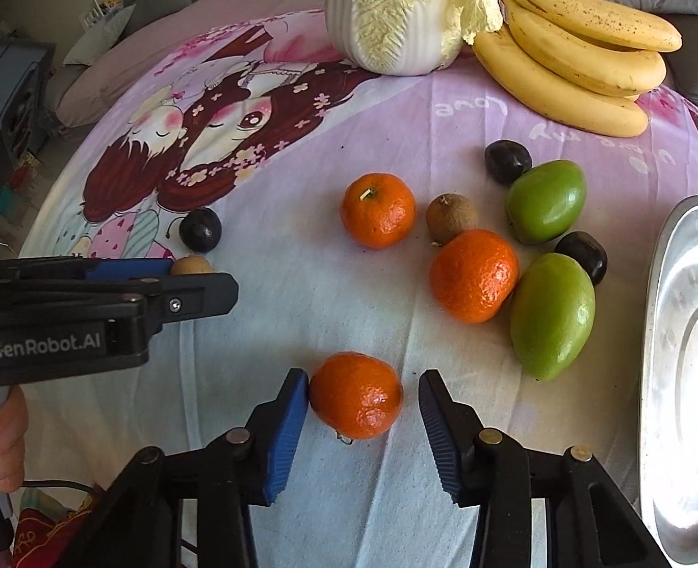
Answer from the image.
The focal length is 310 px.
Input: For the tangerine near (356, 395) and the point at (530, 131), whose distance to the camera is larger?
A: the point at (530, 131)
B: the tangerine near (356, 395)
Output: A
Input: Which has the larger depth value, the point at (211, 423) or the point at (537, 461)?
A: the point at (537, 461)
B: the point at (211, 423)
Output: B
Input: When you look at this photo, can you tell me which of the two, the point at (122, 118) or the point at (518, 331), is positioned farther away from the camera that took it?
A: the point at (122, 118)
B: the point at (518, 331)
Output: A
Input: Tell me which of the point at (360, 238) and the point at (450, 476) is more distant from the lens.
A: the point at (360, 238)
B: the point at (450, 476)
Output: A
